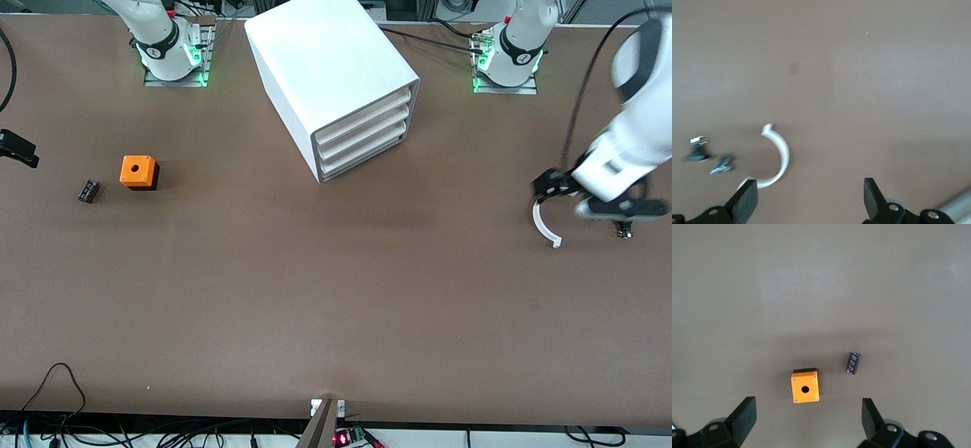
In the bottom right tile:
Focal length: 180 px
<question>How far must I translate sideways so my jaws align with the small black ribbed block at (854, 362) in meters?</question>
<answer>right: 0.107 m</answer>
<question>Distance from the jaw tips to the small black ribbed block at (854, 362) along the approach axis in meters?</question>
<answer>0.359 m</answer>
